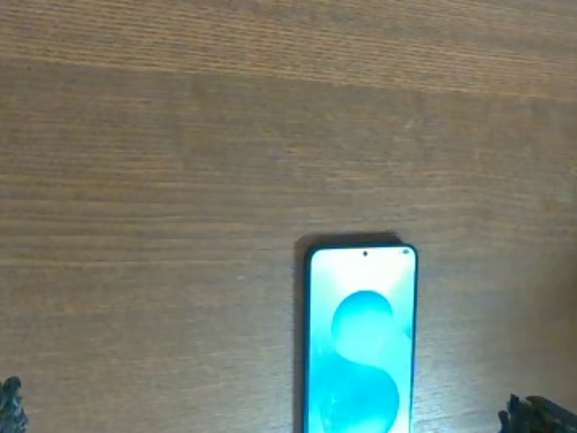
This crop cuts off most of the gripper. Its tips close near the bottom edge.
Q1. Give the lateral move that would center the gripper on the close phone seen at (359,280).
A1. right by 53 millimeters

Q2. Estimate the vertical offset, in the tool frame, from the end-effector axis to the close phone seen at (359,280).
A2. down by 93 millimeters

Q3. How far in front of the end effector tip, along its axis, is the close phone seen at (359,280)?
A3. 205 millimeters

